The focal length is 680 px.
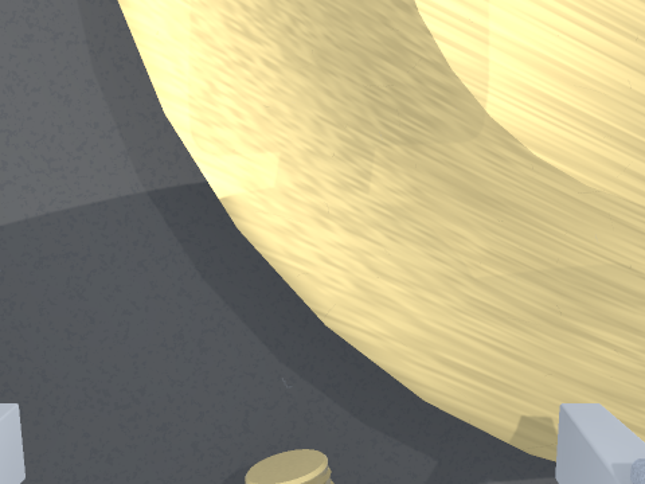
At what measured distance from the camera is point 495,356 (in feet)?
0.416

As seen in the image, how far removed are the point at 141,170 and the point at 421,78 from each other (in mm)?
60

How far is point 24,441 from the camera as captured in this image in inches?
5.40

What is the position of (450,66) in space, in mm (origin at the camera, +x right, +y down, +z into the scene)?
(27, -37, 140)

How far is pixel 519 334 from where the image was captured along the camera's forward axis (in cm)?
13.0

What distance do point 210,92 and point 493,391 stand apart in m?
0.074

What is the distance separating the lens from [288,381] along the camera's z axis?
5.63 inches

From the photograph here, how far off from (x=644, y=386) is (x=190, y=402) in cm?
9.2

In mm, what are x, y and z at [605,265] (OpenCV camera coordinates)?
(60, 5, 141)

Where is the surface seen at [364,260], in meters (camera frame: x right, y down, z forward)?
(0.008, 0.003, 0.123)

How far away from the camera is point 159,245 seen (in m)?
0.139

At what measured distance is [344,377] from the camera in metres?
0.144

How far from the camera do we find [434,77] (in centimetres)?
13.9

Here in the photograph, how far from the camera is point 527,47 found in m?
0.142

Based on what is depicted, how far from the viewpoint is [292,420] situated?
0.470 ft
